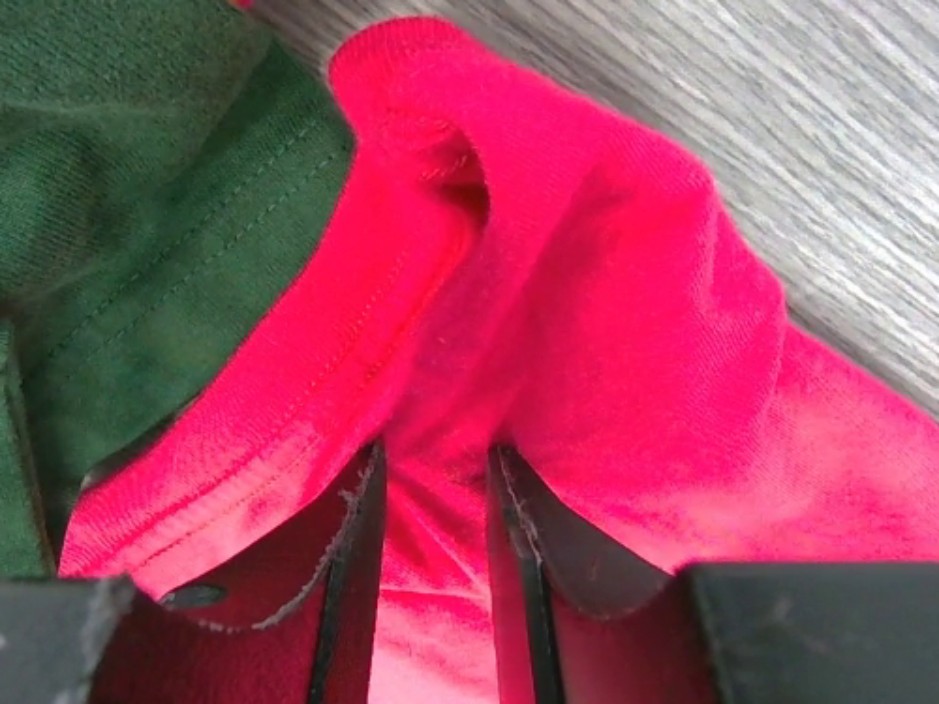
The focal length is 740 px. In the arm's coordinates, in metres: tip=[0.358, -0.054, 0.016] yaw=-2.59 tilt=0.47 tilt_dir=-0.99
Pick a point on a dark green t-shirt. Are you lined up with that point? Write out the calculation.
Dark green t-shirt: pixel (42, 201)
Spot straight below the gripper: (439, 461)
Offset right in the image ≈ -0.053 m
Offset up in the image ≈ 0.057 m
Image right, in the arm's axes = (cos(yaw), sin(yaw)) = (cos(-2.59), sin(-2.59)) = (-0.852, -0.524)
Image up, in the arm's axes = (-sin(yaw), cos(yaw)) = (0.524, -0.852)
Move = offset right · image right + offset up · image up = -0.053 · (-0.852, -0.524) + 0.057 · (0.524, -0.852) = (0.075, -0.021) m
Target = tip + move = (0.358, -0.054) + (0.075, -0.021) = (0.433, -0.075) m
Length of the move = √(0.075² + (-0.021)²) = 0.078 m
Lined up (within 0.02 m)? 0.078 ≥ 0.02, so no
